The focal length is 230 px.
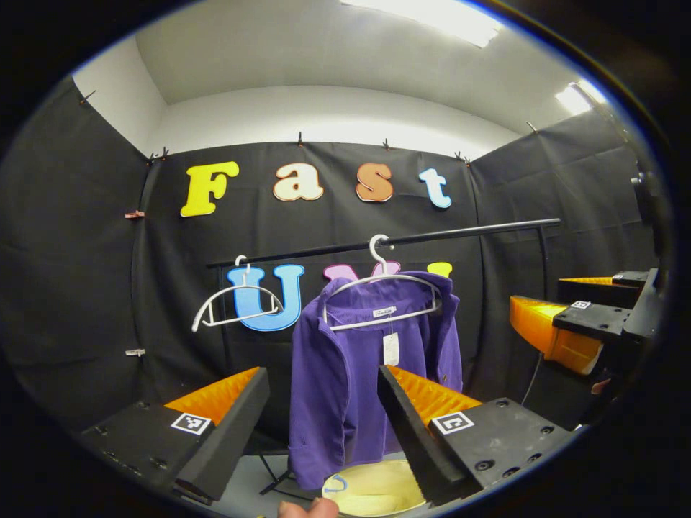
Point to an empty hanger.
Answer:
[233, 302]

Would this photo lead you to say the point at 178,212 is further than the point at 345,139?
No

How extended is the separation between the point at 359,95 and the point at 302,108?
1.915 feet

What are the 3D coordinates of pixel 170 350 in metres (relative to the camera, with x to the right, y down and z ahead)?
(-0.789, 0.480, 0.751)

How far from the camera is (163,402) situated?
0.643 metres

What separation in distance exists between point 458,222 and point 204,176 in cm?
125.6

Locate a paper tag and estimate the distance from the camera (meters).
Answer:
(391,349), 0.433 meters

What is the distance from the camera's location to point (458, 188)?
1.029m

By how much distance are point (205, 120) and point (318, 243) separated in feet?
4.099

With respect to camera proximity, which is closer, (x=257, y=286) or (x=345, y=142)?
(x=257, y=286)

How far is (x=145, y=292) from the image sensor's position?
2.465 ft

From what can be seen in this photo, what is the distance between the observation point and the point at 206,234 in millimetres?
867

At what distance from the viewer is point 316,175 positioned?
1.007m

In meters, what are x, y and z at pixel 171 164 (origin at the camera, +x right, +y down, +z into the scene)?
(-0.914, -0.592, 0.872)

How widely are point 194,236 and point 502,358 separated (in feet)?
5.305

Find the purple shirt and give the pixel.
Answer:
(359, 374)

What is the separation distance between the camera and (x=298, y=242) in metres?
0.938

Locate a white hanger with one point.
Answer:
[383,275]

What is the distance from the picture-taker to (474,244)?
1.039 meters

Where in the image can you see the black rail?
(438, 236)

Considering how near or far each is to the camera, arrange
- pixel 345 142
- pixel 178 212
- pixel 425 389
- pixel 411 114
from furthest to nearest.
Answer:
pixel 411 114 → pixel 345 142 → pixel 178 212 → pixel 425 389

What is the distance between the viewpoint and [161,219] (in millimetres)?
824
